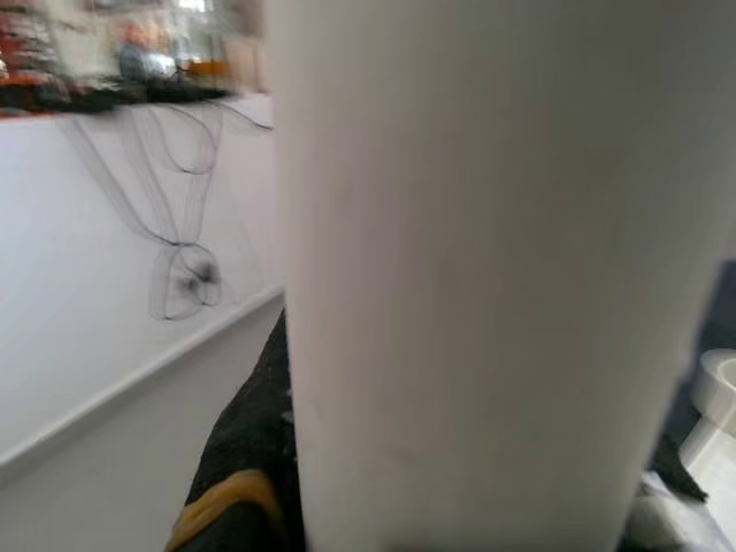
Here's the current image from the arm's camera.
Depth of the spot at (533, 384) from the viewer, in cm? Roughly 5.3 centimetres.
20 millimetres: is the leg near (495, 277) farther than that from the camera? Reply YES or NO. YES.
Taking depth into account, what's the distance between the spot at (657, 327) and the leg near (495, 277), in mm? Roughly 19 millimetres.
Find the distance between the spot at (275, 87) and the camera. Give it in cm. Roughly 5.1 centimetres.
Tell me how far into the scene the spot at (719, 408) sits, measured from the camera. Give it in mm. Roughly 330 millimetres.
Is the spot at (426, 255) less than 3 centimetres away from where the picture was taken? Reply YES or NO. NO.
